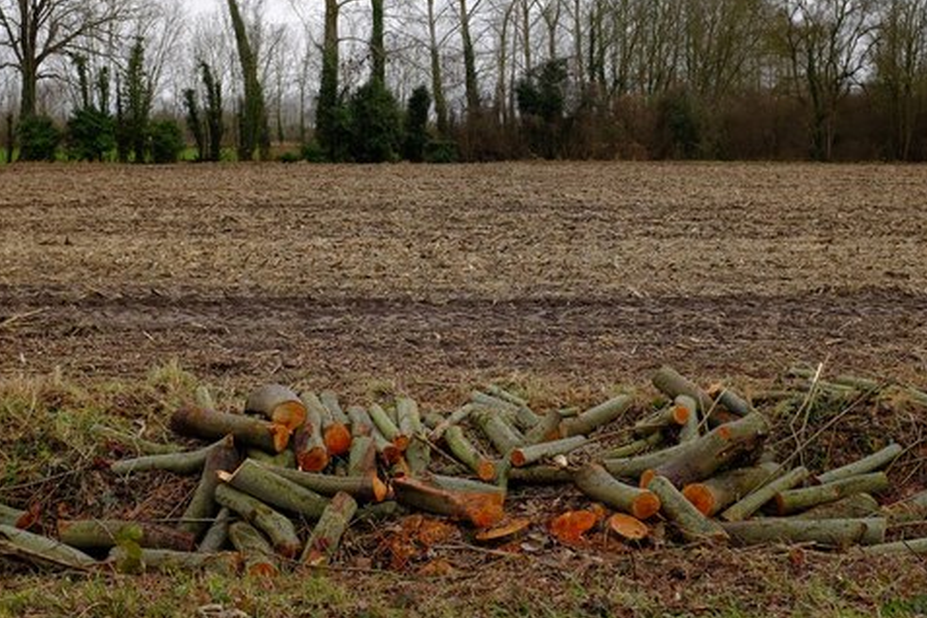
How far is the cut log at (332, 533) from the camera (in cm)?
539.8
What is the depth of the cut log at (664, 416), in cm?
648.0
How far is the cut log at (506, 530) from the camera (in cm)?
544.5
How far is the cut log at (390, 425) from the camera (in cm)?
653.5
